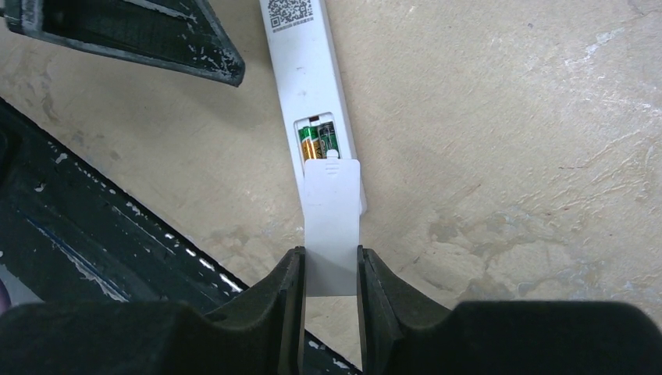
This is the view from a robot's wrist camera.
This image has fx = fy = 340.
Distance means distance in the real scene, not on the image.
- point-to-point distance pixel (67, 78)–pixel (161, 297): 182 mm
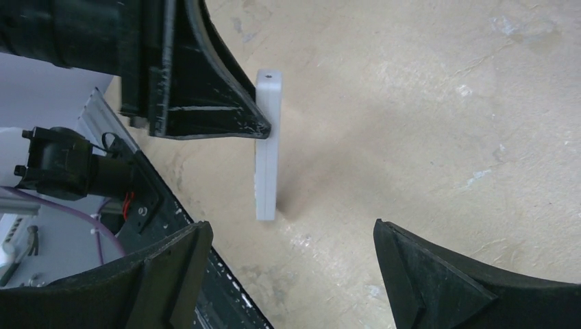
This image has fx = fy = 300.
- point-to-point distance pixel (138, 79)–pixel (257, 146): 102 mm
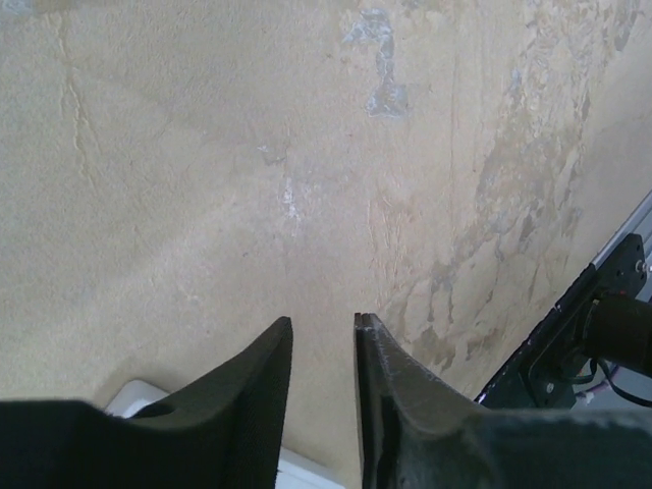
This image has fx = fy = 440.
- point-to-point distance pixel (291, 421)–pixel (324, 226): 156 mm
